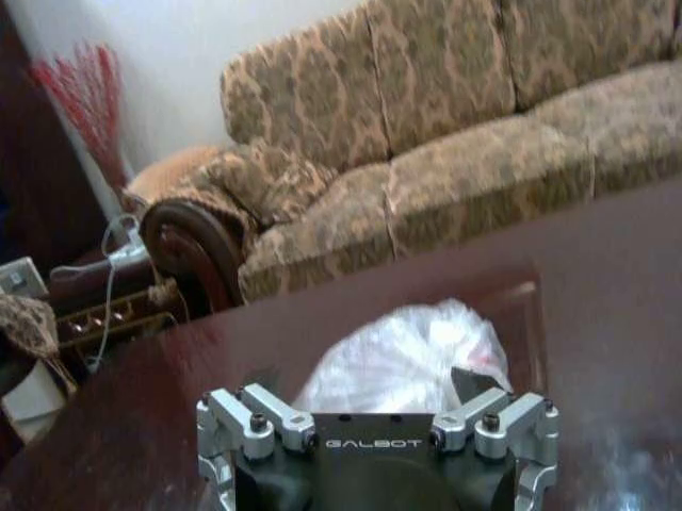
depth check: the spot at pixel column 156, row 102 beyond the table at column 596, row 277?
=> yes
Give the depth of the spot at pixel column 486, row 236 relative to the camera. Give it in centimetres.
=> 61.9 centimetres, roughly.
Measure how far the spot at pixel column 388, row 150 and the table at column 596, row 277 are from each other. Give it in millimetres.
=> I'd say 1177 millimetres.
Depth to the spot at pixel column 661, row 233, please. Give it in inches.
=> It's roughly 18.6 inches from the lens.
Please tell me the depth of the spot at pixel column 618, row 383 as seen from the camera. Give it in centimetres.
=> 32.8 centimetres, roughly.
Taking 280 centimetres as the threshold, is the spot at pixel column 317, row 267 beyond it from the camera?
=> no
